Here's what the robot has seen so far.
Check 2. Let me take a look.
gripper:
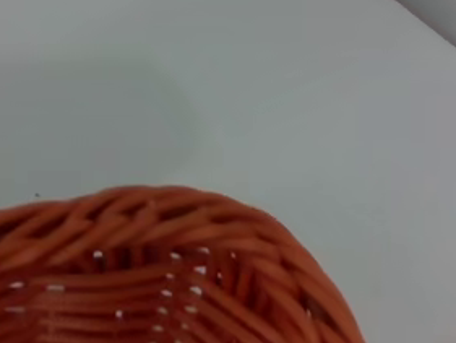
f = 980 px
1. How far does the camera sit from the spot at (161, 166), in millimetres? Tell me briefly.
Roughly 337 mm.
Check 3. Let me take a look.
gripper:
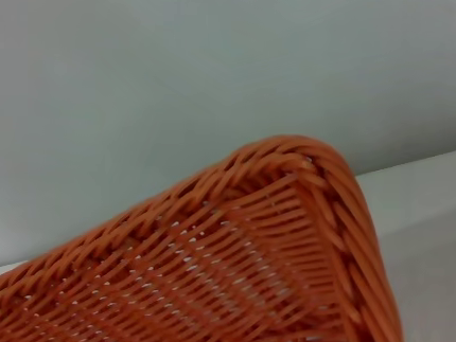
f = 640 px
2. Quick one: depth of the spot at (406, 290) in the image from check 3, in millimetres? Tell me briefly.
350 mm from the camera.
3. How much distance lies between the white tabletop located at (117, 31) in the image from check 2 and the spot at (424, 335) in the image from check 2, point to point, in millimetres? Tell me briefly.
About 155 mm.
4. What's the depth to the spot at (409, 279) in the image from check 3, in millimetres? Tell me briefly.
The camera is 354 mm from the spot at (409, 279) in the image from check 3.
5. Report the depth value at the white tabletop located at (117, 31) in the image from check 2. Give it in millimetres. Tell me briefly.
Somewhere near 367 mm.
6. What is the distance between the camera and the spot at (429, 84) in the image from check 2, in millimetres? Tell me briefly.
The depth is 382 mm.
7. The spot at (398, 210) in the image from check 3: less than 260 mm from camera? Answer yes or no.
No.
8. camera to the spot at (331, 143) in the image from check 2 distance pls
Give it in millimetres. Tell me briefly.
It's roughly 357 mm from the lens.
